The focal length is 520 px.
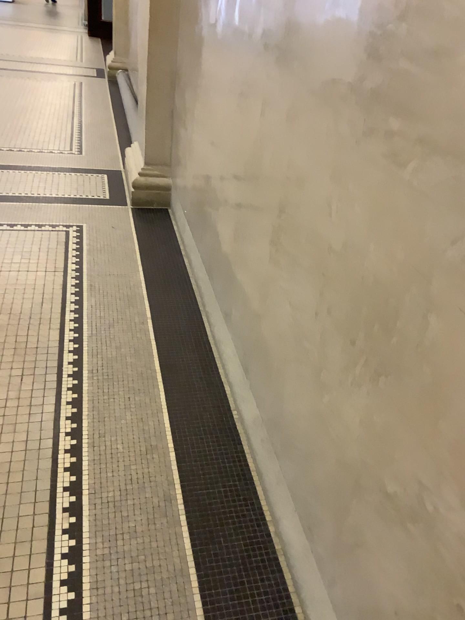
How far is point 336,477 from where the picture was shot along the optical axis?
121 cm

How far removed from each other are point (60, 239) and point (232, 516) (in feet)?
6.85

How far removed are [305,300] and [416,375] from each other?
50 centimetres

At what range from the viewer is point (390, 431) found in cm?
99

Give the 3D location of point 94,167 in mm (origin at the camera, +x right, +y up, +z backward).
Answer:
(-1130, 1147, -4195)

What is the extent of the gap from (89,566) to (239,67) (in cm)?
171

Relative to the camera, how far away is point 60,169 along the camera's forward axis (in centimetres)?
409

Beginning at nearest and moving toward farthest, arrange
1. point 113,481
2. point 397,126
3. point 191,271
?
1. point 397,126
2. point 113,481
3. point 191,271

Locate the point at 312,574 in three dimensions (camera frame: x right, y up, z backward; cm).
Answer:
(21, -70, -137)

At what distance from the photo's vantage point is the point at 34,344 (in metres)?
2.29

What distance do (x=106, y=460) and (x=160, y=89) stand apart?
248cm

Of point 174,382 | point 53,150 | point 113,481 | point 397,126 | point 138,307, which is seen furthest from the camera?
point 53,150

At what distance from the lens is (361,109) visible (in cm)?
105

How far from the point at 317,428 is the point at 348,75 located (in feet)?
2.72

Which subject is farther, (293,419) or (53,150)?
(53,150)

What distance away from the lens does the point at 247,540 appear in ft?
5.35

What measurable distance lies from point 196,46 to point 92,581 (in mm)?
2357

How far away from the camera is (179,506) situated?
1.70m

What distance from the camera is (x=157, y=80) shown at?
3342 millimetres

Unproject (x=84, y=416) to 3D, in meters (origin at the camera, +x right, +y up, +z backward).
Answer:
(-0.57, -0.42, -1.99)

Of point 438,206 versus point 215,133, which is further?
point 215,133

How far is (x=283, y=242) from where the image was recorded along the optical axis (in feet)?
4.94

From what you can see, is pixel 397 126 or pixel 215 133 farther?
pixel 215 133
